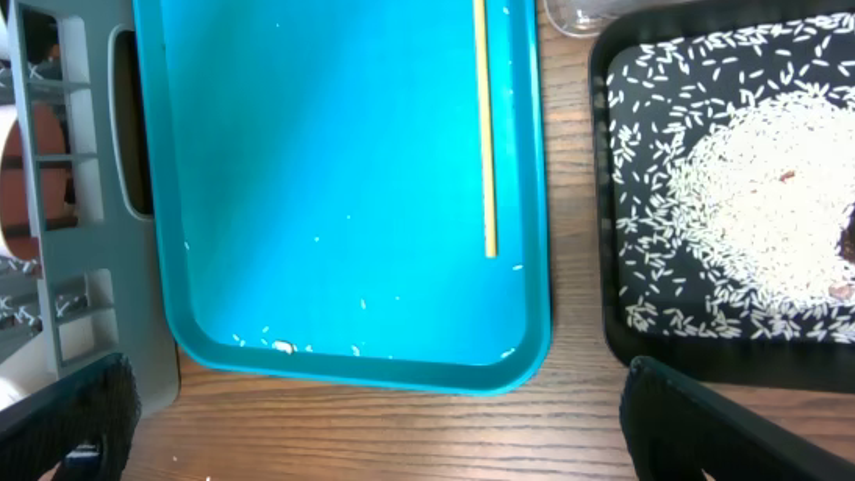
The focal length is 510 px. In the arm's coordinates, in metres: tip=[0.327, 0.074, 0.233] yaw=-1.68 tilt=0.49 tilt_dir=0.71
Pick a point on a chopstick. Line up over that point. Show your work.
Chopstick: pixel (491, 230)
Going straight down, the gripper lands at: (518, 220)
Offset right in the image ≈ -0.016 m
Offset up in the image ≈ -0.008 m
Image right, in the arm's axes = (cos(yaw), sin(yaw)) = (cos(-1.68), sin(-1.68)) = (-0.109, -0.994)
Image up, in the arm's axes = (-sin(yaw), cos(yaw)) = (0.994, -0.109)
Move = offset right * image right + offset up * image up = -0.016 * (-0.109, -0.994) + (-0.008) * (0.994, -0.109) = (-0.006, 0.017) m
Goal = tip + move = (0.327, 0.074) + (-0.006, 0.017) = (0.321, 0.091) m
Distance to move = sqrt((-0.006)^2 + 0.017^2) = 0.018 m
Lined up before moving (within 0.02 m)? 0.018 < 0.02, so yes
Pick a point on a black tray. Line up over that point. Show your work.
Black tray: pixel (796, 364)
Going straight down, the gripper lands at: (518, 220)
Offset right in the image ≈ 0.144 m
Offset up in the image ≈ -0.068 m
Image right, in the arm's axes = (cos(yaw), sin(yaw)) = (cos(-1.68), sin(-1.68)) = (-0.109, -0.994)
Image up, in the arm's axes = (-sin(yaw), cos(yaw)) = (0.994, -0.109)
Move = offset right * image right + offset up * image up = 0.144 * (-0.109, -0.994) + (-0.068) * (0.994, -0.109) = (-0.083, -0.136) m
Goal = tip + move = (0.327, 0.074) + (-0.083, -0.136) = (0.244, -0.062) m
Distance to move = sqrt((-0.083)^2 + (-0.136)^2) = 0.159 m
Lined up before moving (within 0.02 m)? 0.159 >= 0.02, so no
